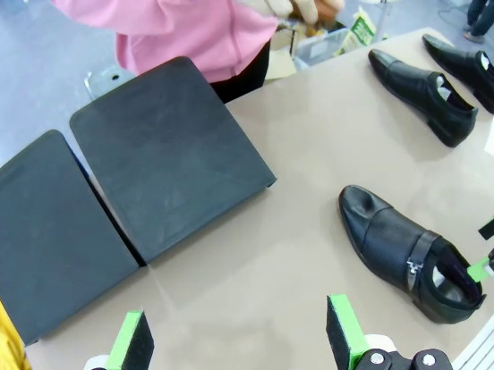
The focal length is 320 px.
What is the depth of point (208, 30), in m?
0.515
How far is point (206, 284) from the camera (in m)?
0.463
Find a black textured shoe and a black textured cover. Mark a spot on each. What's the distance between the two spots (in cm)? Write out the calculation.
Black textured shoe: pixel (423, 88), depth ~ 50.3 cm
Black textured cover: pixel (173, 161), depth ~ 44.2 cm
Offset in the image plane ~ 47.2 cm
Depth offset = 50.3 - 44.2 = 6.1 cm
Distance = sqrt(offset in the image plane**2 + depth offset**2) = sqrt(47.2**2 + 6.1**2) = 47.6 cm
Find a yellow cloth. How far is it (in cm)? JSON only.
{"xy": [5, 366], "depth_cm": 72.7}
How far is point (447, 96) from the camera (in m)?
0.508
